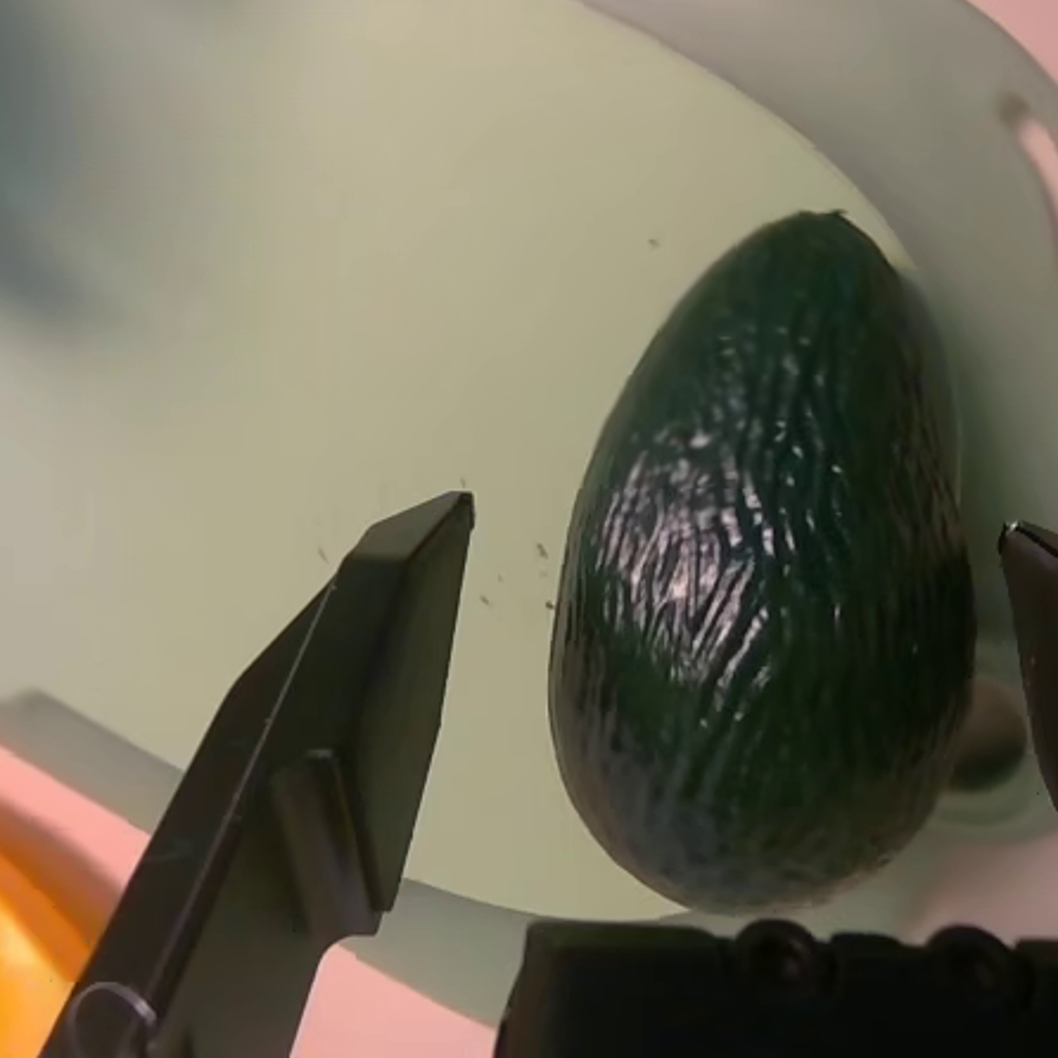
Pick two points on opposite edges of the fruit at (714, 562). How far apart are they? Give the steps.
Actual size ≈ 4.7 cm
Endpoints: (563, 562), (969, 562)
Size in the image = 969 − 563 = 406 px
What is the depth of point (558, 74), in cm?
15.8
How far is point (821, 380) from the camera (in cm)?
10.0
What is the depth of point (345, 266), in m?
0.179
